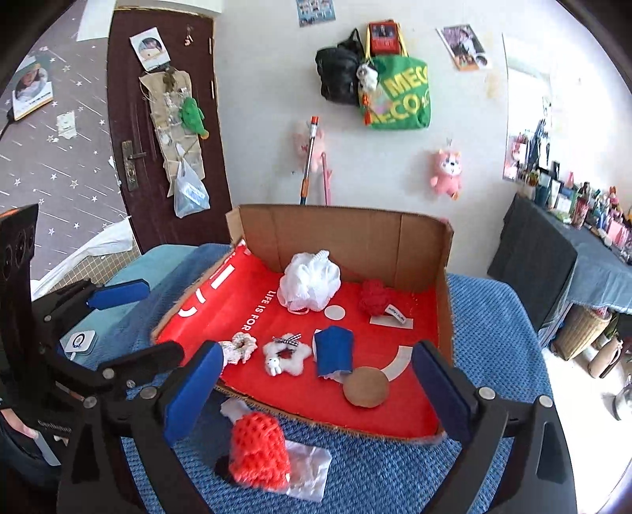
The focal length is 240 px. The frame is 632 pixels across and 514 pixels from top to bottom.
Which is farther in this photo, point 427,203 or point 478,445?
point 427,203

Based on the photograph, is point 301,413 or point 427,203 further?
point 427,203

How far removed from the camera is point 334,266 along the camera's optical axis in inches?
14.14

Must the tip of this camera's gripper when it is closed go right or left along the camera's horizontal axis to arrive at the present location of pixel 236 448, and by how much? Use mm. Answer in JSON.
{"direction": "left", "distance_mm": 73}

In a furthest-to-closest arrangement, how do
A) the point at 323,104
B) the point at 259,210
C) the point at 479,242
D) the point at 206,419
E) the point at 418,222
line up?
the point at 479,242, the point at 323,104, the point at 259,210, the point at 418,222, the point at 206,419

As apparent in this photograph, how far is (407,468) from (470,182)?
131.7 centimetres

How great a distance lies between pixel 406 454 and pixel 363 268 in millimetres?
289

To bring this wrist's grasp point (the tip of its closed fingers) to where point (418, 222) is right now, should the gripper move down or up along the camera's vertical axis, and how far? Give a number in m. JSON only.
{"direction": "up", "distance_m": 0.112}

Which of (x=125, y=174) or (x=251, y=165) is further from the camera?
(x=251, y=165)

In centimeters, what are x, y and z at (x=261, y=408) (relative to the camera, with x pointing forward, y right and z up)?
(20.8, -5.4, -13.2)

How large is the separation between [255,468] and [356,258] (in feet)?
1.08

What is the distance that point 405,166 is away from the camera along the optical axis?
1124 mm

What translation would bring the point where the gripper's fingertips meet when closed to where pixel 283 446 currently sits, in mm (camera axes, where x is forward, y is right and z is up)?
(48, -31, -119)

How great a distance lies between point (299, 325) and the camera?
0.35 meters

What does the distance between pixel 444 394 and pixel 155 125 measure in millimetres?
1430

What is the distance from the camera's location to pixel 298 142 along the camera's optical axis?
1205 mm

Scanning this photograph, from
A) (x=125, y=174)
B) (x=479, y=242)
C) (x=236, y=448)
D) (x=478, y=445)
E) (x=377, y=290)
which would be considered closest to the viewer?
(x=478, y=445)

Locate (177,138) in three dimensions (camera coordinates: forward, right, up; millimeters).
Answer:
(1010, -762, 745)

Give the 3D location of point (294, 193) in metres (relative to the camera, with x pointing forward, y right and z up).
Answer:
(1.459, -0.141, 0.508)

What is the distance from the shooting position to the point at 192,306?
0.34m

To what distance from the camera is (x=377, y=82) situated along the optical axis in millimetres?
792

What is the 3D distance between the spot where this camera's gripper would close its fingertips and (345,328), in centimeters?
20.4

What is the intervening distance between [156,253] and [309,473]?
689 mm

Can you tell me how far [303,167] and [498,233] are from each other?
1197 mm

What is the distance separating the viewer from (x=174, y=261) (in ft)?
1.83

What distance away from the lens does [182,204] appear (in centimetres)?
113.3

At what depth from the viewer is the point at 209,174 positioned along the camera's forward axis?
1.37 m
